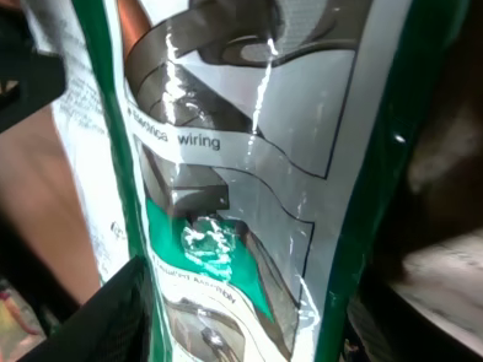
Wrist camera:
Operator: Check the distance from my fingertips to the packet. Answer in m.
Robot: Right now, the packet is 0.062 m from the gripper tips.
